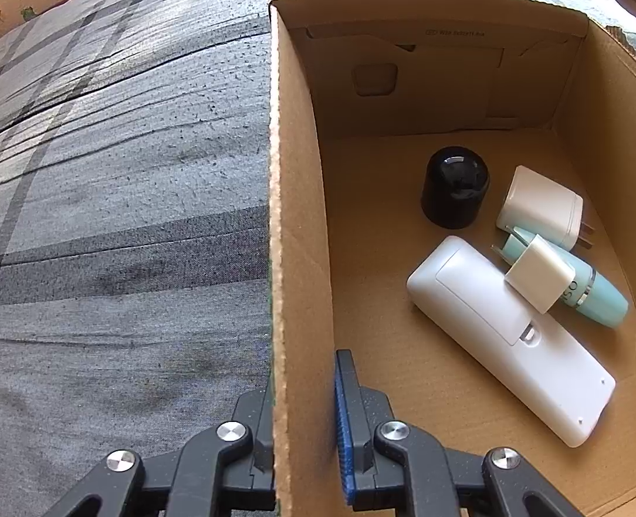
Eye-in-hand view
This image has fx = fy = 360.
How far is the black cap at (455, 186) from me, looking through this camera? (Unit: inches) Around 7.3 inches.
camera to the teal tube at (596, 294) longer than camera to the open cardboard box at (297, 227)? yes
What's the camera's distance to the white charger at (543, 206)? (Unit: inches) It's 7.1 inches away.
Estimate depth: the surface at (152, 414). (Unit: inches) Close to 6.9 inches.
